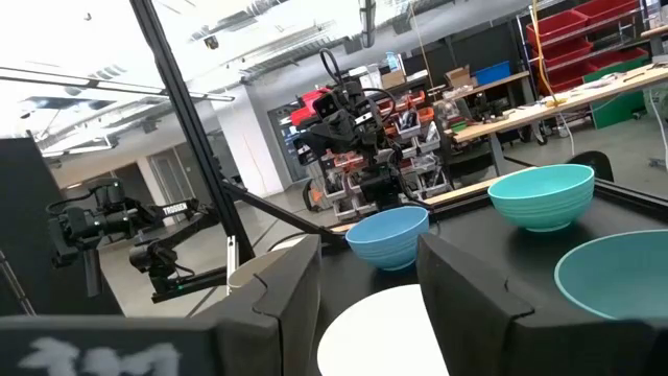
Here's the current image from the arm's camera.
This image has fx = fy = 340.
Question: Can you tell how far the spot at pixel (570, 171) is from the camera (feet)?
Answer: 1.8 ft

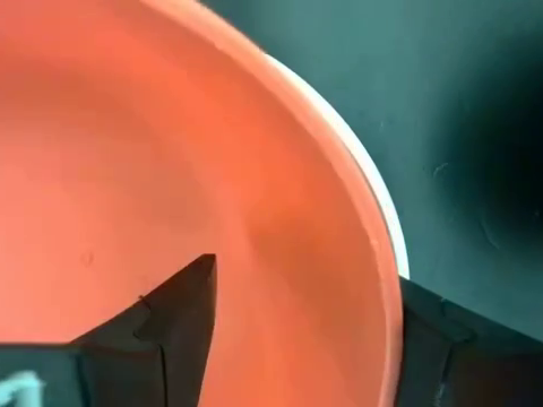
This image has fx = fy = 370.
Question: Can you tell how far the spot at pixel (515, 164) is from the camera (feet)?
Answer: 0.6 ft

